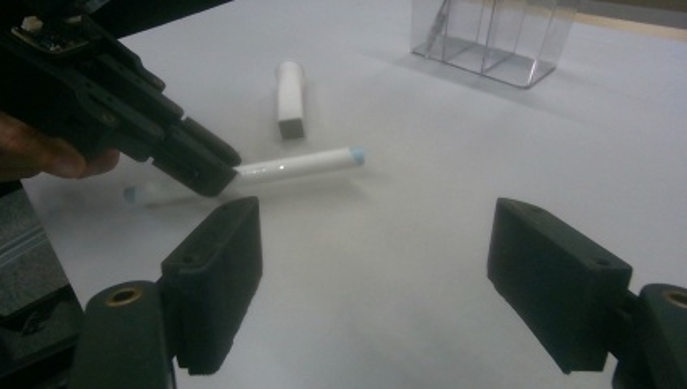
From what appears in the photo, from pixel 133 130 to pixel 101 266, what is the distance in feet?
0.282

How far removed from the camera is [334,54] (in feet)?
1.230

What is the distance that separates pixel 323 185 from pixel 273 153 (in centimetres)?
5.4

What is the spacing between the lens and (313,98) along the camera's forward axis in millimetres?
314

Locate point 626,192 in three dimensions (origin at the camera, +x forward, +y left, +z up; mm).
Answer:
(206, -167, 1)

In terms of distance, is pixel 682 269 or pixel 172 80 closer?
pixel 682 269

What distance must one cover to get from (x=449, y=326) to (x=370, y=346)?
0.037 m

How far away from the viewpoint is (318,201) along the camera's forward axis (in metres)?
0.222

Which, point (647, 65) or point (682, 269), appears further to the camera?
point (647, 65)

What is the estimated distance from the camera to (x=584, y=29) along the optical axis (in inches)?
14.63

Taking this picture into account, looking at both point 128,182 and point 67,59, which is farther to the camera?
point 128,182

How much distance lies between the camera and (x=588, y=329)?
0.069m

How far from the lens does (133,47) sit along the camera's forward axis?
16.95 inches

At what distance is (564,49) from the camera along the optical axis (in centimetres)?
34.3

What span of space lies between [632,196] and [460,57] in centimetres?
18.4

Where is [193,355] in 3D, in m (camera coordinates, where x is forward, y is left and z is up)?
(0.069, 0.030, -0.032)

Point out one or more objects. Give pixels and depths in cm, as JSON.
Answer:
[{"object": "organiser", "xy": [494, 36], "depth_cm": 28.7}]

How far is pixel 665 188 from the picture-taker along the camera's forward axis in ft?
0.674
